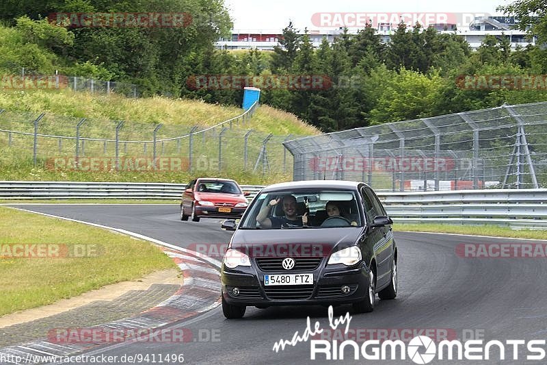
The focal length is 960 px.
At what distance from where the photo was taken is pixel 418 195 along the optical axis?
26.7 meters

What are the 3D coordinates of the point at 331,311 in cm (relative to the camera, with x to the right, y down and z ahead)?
(60, 133, 988)

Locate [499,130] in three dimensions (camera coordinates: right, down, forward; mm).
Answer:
(5473, -1259, 23141)

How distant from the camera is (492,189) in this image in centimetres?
2359

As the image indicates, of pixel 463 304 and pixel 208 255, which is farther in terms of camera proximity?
pixel 208 255

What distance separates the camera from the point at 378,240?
10.8 m

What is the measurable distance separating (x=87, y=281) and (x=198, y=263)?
2657mm

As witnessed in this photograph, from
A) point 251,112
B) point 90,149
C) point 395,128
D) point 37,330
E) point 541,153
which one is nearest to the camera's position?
point 37,330

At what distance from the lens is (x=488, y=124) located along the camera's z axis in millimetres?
23359

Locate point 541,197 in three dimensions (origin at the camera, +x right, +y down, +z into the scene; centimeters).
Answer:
(590, 33, 2100)

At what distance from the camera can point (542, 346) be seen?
7.43m

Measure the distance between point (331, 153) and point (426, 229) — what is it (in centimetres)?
953

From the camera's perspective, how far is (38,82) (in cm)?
5916

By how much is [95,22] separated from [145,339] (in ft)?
205

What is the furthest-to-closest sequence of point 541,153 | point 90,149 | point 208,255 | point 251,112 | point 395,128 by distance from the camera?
point 251,112, point 90,149, point 395,128, point 541,153, point 208,255

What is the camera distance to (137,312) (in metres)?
10.5

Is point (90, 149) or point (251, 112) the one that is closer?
point (90, 149)

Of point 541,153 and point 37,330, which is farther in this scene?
point 541,153

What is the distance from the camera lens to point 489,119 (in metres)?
23.2

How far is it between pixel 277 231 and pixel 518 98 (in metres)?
56.6

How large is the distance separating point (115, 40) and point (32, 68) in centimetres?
841

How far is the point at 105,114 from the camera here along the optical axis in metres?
59.8

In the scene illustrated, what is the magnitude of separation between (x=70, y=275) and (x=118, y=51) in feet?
193
